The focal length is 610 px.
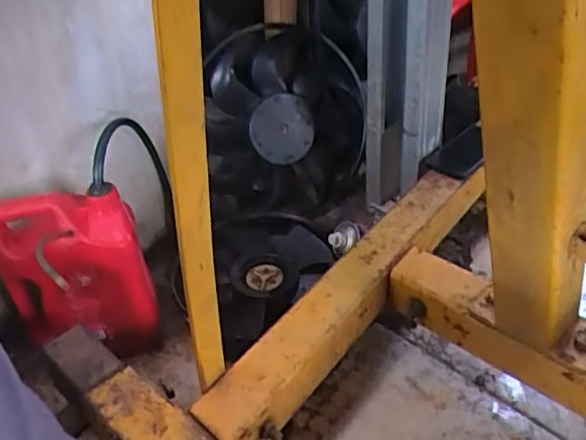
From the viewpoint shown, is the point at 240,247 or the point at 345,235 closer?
the point at 345,235

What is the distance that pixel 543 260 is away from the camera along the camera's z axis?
575 millimetres

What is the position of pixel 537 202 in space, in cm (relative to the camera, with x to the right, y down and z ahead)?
(20.6, -1.4, 51.0)

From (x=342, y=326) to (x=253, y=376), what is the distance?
13.6 cm

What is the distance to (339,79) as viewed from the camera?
1.08 metres

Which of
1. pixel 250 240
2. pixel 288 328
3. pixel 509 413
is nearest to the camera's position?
pixel 288 328

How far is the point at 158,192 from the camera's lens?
1009 mm

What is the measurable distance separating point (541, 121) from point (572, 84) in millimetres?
44

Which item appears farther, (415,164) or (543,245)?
(415,164)

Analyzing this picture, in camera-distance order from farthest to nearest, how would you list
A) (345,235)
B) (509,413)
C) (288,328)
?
1. (345,235)
2. (509,413)
3. (288,328)

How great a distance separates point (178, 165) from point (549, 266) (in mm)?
358

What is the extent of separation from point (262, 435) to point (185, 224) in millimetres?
287

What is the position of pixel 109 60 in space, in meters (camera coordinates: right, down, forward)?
(-0.262, -0.228, 0.867)

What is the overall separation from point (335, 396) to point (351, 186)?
0.47 metres

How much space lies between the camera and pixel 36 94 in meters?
0.82

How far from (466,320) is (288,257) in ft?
1.23

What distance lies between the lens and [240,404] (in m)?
0.68

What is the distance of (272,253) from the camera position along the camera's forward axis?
1.02 meters

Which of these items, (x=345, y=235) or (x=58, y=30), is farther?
(x=345, y=235)

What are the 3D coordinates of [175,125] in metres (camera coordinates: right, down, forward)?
(-0.087, -0.070, 0.450)

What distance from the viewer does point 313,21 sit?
1.08m

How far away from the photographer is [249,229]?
40.73 inches

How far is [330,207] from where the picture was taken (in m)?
1.16
